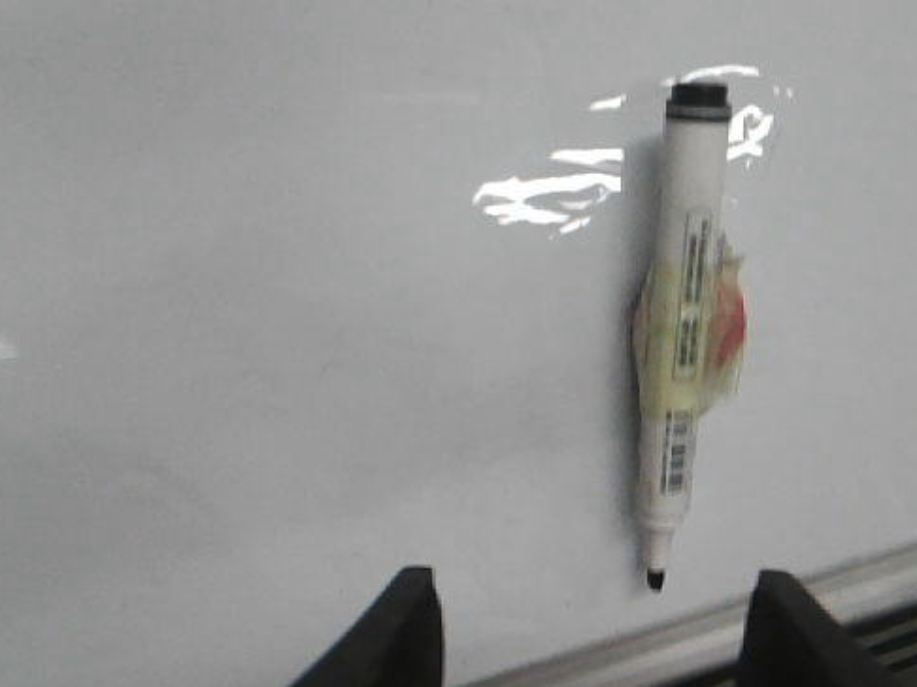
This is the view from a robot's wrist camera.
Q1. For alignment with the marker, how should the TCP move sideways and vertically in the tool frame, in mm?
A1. 22 to the right; 9 up

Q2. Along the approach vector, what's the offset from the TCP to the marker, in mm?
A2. 113

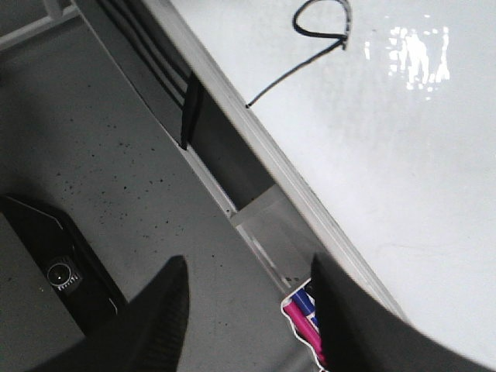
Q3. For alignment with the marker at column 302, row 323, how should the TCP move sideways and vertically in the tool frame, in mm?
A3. 61 to the right; 235 down

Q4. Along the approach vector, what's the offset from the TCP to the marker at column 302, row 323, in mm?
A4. 247

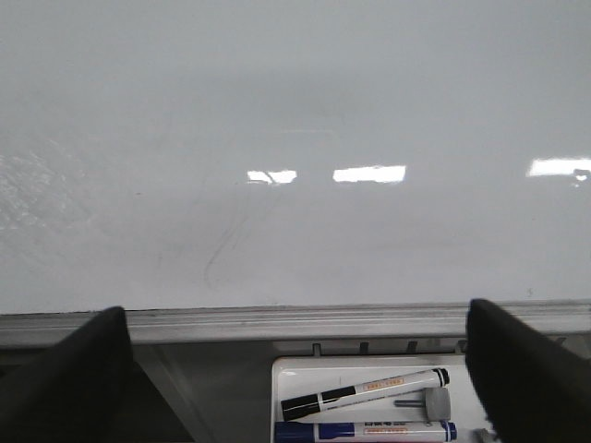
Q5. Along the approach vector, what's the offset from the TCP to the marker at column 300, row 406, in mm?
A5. 197

